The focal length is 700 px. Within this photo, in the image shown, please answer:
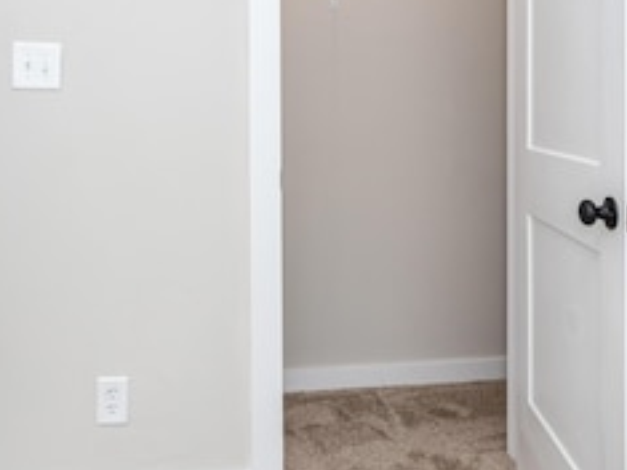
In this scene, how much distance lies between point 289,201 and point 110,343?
1.02 meters

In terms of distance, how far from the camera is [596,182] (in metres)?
1.54

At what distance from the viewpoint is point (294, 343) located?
279 centimetres

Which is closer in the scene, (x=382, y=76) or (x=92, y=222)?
(x=92, y=222)

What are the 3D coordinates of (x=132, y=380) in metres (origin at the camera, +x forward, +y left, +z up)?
(1.92, 0.50, -0.38)

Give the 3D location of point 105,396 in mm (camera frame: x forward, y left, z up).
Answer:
(1905, 573, -421)

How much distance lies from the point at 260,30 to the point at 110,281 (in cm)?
79

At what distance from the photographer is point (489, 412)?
2681mm

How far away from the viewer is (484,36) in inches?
109

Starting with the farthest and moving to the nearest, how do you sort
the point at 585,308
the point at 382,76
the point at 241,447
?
the point at 382,76
the point at 241,447
the point at 585,308

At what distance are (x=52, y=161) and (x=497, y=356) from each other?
1967 millimetres

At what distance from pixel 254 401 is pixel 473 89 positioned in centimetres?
152

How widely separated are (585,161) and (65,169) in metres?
1.26

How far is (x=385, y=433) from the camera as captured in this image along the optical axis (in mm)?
2482

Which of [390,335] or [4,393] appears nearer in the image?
[4,393]

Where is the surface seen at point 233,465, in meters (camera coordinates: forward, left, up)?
(2.02, 0.24, -0.61)

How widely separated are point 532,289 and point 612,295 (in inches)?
21.9

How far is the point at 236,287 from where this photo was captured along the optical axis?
1954mm

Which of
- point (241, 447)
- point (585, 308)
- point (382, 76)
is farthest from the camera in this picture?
point (382, 76)

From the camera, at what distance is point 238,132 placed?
6.18ft

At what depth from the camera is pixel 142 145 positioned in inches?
71.7

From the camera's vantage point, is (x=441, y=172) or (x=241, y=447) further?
(x=441, y=172)

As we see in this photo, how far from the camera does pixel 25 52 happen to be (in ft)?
5.55
